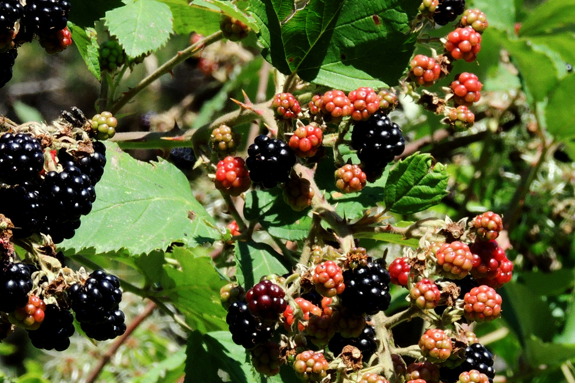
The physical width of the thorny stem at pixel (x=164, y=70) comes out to 0.003 metres.
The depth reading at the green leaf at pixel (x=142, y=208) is 0.450 metres.
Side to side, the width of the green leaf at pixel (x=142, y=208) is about 0.042 metres.
